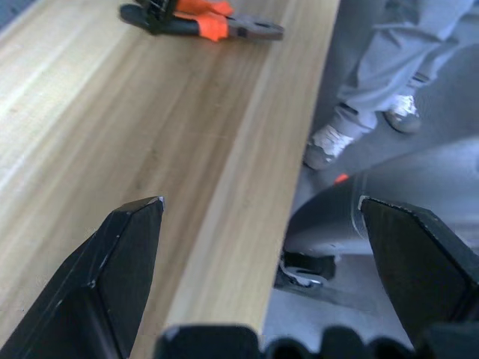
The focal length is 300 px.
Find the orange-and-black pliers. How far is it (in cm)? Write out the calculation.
Location: (197, 18)
Endpoints: (120, 13), (278, 25)
Apparent span = sqrt((278 - 120)^2 + (25 - 13)^2) = 158 px
Actual span ≈ 15.6 cm
Distance from the camera = focal length * actual span / apparent span = 300 * 15.6 / 158 = 29.6 cm
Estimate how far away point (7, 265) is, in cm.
17.7
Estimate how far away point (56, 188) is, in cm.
20.3
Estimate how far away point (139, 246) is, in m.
0.081
